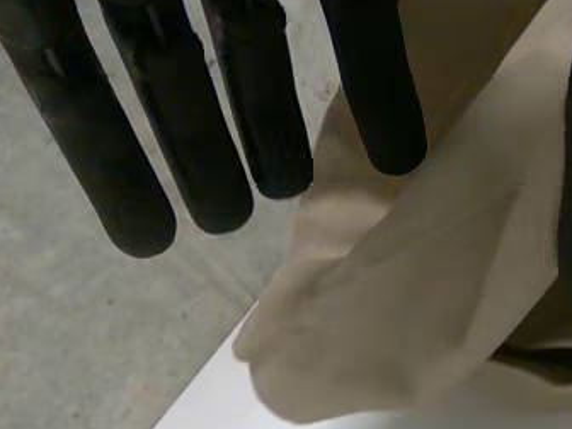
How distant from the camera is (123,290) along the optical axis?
0.52 metres

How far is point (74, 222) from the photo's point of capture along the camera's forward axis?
20.48 inches

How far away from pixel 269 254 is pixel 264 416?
0.846ft

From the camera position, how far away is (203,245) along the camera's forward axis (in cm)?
56.2

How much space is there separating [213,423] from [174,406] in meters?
0.12

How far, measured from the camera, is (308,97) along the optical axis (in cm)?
64.9

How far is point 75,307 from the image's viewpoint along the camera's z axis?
50.4cm

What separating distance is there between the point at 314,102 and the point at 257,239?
151 mm

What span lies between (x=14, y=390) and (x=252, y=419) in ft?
0.69

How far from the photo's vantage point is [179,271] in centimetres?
54.7

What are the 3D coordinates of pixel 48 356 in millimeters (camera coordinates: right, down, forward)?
(-170, 103, 487)

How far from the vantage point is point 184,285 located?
1.791 feet

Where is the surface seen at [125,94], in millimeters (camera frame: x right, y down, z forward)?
(-129, -96, 565)

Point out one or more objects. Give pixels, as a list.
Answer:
- beige garment (443, 285)

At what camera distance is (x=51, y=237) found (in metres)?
0.51
